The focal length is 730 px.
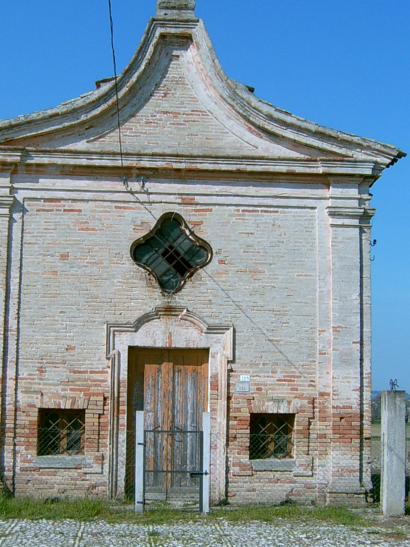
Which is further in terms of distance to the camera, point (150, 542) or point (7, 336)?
point (7, 336)

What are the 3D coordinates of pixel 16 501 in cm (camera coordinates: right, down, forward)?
(-280, 339, 1064)

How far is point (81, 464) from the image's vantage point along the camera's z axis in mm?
11060

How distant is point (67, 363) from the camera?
36.8 ft

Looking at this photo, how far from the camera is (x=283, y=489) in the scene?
37.3ft

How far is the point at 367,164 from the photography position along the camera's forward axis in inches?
475

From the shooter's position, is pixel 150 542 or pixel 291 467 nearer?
pixel 150 542

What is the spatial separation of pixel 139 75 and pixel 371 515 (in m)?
7.78

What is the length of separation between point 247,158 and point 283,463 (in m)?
4.90

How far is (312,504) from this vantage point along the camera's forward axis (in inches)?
447

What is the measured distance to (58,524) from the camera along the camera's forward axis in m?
9.76

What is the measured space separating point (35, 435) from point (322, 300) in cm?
501

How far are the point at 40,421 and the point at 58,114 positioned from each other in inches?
192

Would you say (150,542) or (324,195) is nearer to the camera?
(150,542)

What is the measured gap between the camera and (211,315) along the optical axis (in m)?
11.5

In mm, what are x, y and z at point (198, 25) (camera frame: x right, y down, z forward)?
(-116, -4122, 12222)

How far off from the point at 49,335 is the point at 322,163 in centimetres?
517

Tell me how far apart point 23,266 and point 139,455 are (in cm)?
346

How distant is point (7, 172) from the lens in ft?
37.6

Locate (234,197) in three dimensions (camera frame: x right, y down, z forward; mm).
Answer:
(482, -1226, 11856)

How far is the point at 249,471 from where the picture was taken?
11.3 m
